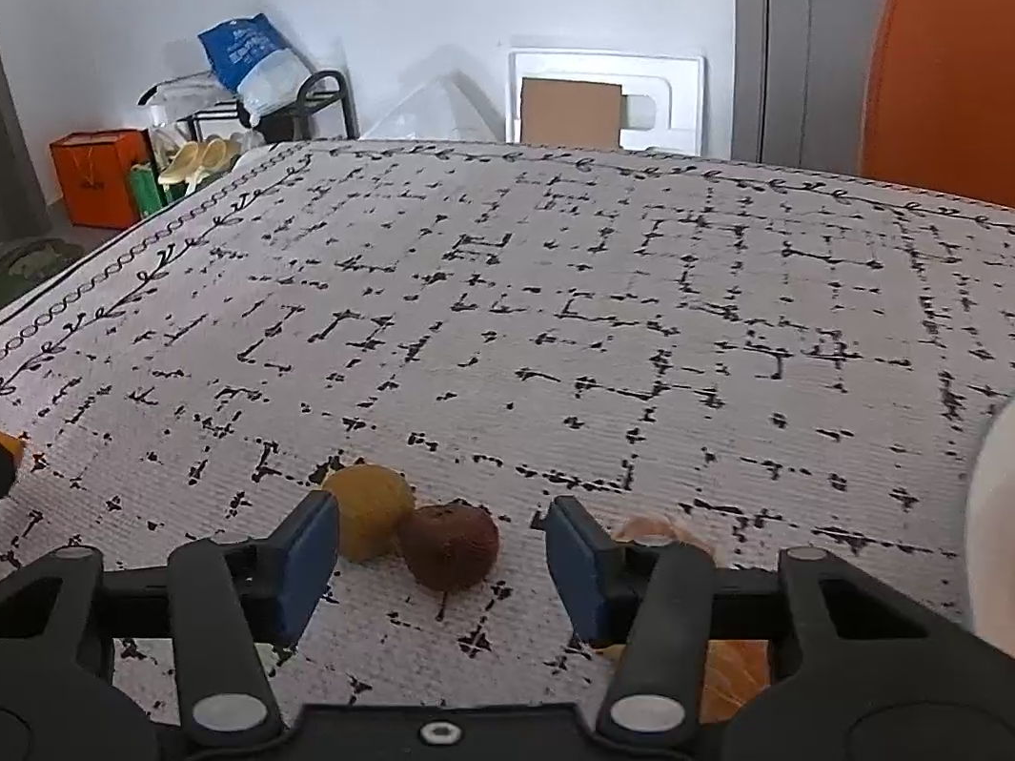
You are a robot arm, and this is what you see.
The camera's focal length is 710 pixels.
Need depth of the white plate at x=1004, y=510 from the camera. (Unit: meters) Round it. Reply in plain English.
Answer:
Approximately 0.14 m.
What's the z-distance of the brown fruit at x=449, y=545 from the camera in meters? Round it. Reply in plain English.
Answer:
About 0.17 m from the camera.
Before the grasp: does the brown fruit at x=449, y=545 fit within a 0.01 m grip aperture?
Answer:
no
